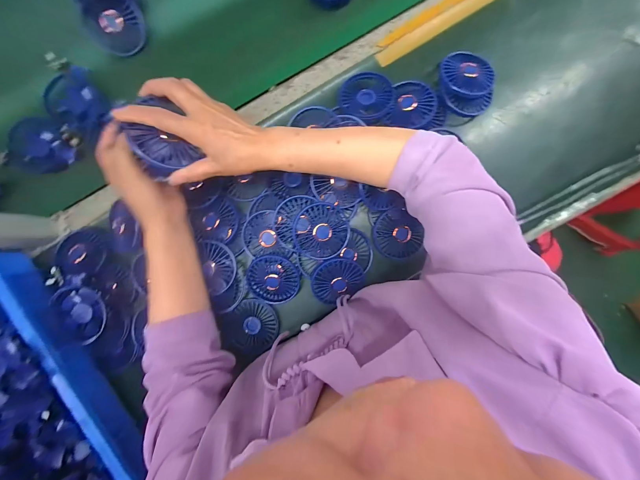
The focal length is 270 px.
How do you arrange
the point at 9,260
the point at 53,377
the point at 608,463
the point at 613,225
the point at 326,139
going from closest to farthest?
the point at 608,463 → the point at 326,139 → the point at 53,377 → the point at 9,260 → the point at 613,225

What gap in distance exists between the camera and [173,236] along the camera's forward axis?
13.88 inches

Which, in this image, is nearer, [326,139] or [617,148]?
[326,139]

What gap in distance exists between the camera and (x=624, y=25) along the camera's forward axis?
441 mm

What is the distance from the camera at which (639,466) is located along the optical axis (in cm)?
14.7

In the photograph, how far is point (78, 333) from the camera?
0.414m

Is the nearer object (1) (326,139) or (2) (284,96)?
(1) (326,139)

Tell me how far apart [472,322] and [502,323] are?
21 millimetres

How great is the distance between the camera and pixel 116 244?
0.441 m

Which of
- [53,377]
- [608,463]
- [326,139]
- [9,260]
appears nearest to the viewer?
[608,463]

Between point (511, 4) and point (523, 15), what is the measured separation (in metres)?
0.029

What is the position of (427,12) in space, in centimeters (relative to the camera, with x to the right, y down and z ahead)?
(17.5, -37.0, 43.8)

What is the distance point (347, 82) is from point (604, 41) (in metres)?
0.433

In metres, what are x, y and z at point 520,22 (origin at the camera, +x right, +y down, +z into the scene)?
(0.331, -0.359, 0.445)

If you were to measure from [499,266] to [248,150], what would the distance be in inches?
10.90

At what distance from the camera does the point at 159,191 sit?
1.090ft

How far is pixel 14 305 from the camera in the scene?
0.380 metres

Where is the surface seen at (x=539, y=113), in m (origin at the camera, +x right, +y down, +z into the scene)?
(0.363, -0.209, 0.445)

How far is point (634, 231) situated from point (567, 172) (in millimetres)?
990

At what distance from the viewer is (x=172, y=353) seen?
34.8 centimetres

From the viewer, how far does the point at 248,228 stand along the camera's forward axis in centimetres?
44.0

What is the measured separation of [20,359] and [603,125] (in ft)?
3.047

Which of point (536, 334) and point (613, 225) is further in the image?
point (613, 225)
